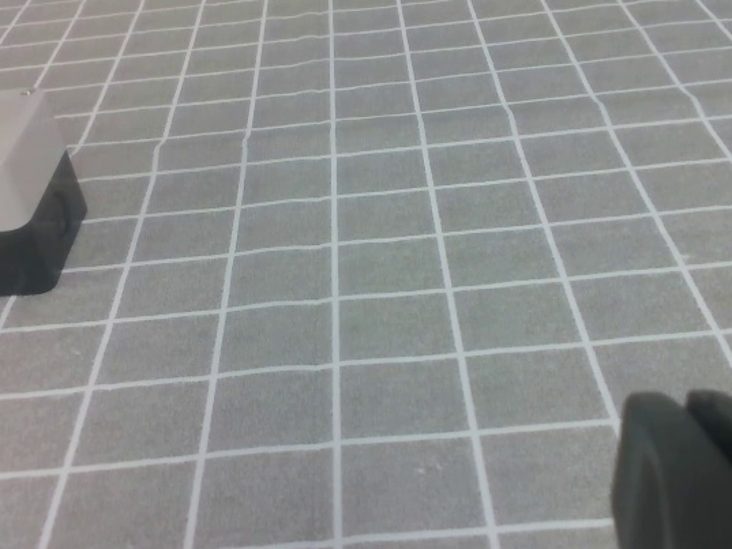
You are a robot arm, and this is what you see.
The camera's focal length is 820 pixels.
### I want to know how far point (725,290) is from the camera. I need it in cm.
about 32.6 cm

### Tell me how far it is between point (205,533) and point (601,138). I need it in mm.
about 278 mm

